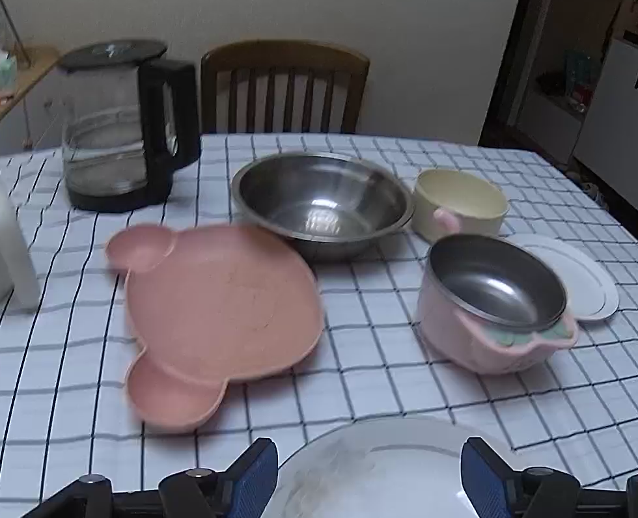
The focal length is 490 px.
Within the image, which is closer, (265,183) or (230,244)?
(230,244)

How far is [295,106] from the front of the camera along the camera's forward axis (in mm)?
1366

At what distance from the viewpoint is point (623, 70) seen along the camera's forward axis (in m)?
2.125

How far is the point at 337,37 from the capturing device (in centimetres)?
126.3

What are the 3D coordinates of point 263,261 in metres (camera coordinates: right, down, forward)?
(-0.052, 0.002, 0.458)

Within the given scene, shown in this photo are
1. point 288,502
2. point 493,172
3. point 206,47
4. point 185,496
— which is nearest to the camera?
point 185,496

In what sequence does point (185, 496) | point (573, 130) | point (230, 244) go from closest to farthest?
point (185, 496)
point (230, 244)
point (573, 130)

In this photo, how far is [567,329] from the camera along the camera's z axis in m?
0.350

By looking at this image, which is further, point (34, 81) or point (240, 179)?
point (34, 81)

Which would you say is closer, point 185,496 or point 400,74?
point 185,496

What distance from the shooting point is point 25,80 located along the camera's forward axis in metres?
0.918

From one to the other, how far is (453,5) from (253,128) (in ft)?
2.232

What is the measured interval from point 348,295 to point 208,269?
0.442 feet

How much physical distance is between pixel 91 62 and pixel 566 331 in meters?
0.517

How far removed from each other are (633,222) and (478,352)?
8.161 ft

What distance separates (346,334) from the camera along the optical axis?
413 mm

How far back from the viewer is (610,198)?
7.938ft

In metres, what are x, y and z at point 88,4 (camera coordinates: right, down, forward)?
(-0.604, -0.679, 1.042)

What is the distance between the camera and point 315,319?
0.384m

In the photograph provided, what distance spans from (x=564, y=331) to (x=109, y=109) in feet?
1.599

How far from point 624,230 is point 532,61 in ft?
8.938

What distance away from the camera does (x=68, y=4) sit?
1.022 metres

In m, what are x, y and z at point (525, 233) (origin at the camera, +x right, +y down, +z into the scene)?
(0.265, -0.038, 0.591)
